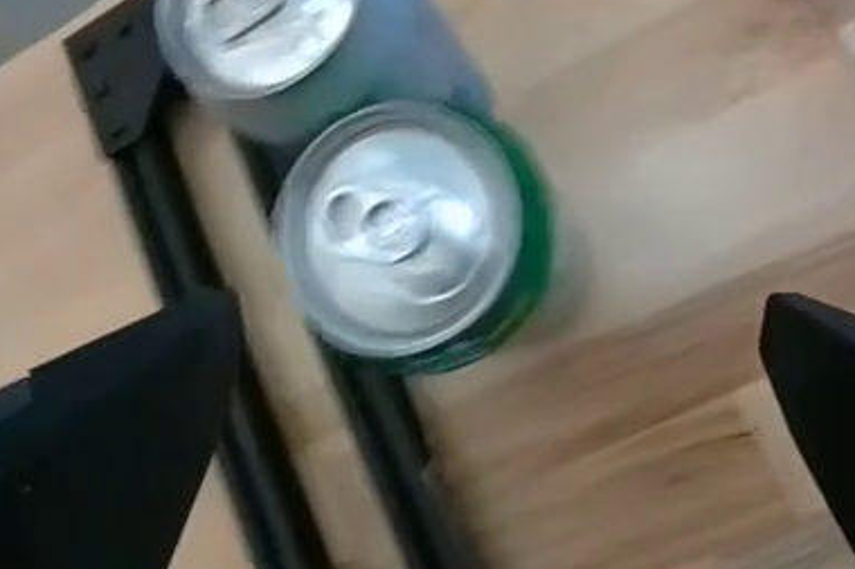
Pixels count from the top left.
In comparison with the green can at x=410, y=228, is the pale silver can at x=262, y=3 positioned left or right in the photo?
Left.

Which direction in the image, down or up, should the green can at x=410, y=228 be moved toward the pale silver can at x=262, y=3?
Up.

